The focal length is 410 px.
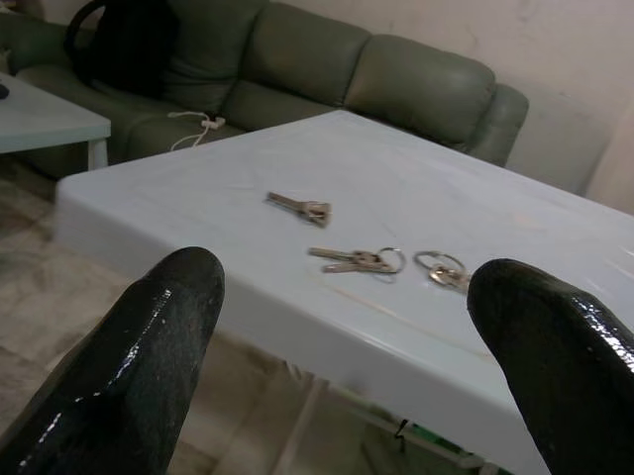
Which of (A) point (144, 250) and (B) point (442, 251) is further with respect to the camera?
(B) point (442, 251)

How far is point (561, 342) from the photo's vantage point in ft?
0.23

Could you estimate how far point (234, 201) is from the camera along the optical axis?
0.33 metres

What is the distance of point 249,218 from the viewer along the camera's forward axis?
309mm

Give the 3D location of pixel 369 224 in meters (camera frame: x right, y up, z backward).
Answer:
(0.045, 0.011, -0.371)

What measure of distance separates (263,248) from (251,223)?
0.04m

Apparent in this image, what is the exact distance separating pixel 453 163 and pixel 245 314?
0.64 metres

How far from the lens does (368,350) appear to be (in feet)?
0.73

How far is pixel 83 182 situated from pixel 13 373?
874 millimetres

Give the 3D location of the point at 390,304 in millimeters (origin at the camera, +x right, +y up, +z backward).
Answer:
(45, -45, -263)

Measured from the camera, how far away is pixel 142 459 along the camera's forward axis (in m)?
0.06

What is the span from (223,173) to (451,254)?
0.729 feet

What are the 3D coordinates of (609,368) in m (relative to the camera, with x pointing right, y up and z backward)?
(0.044, -0.020, -0.061)

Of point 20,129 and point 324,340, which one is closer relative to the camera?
point 324,340

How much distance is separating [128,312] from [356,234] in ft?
0.92

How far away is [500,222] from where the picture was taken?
0.52 metres

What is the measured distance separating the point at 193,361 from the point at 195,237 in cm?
19.0

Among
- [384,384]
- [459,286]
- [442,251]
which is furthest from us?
[442,251]

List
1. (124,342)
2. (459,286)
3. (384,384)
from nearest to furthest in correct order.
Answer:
1. (124,342)
2. (384,384)
3. (459,286)

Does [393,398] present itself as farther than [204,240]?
No

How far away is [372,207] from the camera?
0.42 meters

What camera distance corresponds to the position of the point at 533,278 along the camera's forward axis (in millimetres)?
83

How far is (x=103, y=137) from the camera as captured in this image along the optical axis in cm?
116.4
